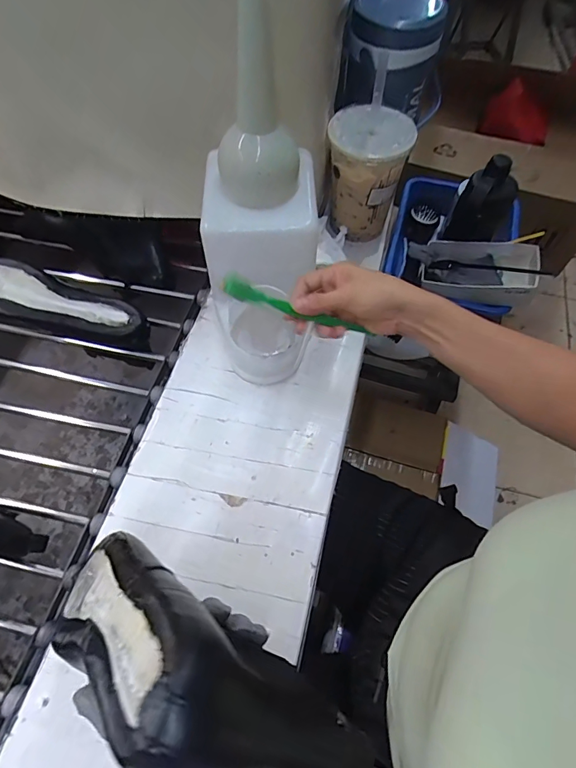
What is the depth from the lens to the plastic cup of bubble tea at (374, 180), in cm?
61.7
